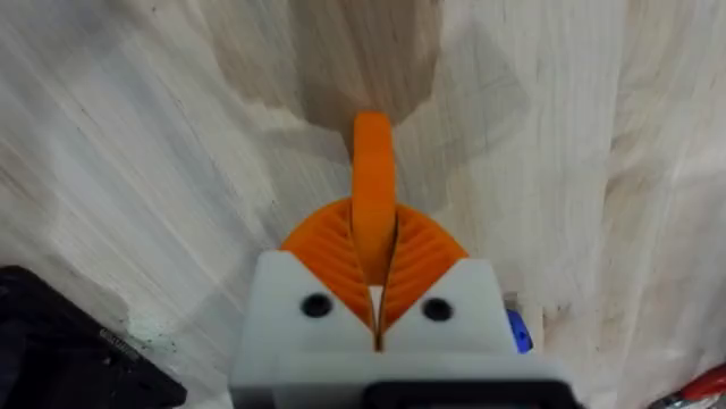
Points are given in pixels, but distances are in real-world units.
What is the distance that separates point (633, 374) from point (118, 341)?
1.717 ft

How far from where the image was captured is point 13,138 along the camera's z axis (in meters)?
0.211

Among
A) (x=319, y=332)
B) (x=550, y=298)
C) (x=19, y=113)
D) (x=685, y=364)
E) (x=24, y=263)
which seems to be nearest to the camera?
(x=319, y=332)

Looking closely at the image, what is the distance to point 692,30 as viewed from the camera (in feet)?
0.726

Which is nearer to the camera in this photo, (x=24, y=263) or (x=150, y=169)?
(x=150, y=169)

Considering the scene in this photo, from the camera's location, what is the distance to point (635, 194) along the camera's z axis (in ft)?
0.962

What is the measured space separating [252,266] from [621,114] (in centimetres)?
25.6

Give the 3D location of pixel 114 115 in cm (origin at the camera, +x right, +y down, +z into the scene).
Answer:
(-12.9, -4.3, 21.1)

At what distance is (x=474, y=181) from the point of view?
0.877 feet

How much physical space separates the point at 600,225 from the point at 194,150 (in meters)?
0.284

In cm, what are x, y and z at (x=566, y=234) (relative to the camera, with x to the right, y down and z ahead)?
(14.8, 2.7, 31.0)

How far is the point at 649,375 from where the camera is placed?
47.5 centimetres

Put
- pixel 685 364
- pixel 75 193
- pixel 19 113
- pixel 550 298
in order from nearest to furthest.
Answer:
pixel 19 113 → pixel 75 193 → pixel 550 298 → pixel 685 364

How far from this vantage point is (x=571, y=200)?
289mm

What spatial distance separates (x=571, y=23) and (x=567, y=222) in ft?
0.478

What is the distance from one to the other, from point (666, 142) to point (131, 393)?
0.450 meters

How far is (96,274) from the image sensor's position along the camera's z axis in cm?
27.6

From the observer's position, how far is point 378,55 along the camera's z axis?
0.209 metres

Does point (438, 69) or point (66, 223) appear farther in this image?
point (66, 223)

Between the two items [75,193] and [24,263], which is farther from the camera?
[24,263]

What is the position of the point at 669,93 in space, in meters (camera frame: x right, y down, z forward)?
(0.178, -0.062, 0.244)

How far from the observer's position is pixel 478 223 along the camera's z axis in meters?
0.291

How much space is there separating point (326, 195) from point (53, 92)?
148 millimetres
